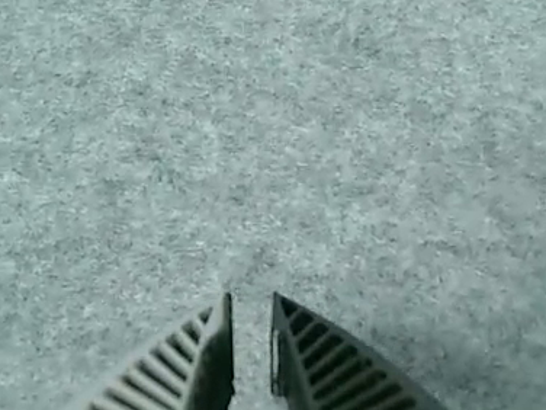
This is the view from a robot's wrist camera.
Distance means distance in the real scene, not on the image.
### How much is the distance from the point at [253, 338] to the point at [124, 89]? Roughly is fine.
11 cm

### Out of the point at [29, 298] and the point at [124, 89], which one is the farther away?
the point at [124, 89]

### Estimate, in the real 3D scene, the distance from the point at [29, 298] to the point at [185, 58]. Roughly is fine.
10 cm

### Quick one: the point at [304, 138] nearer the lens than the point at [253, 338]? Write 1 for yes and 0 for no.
0

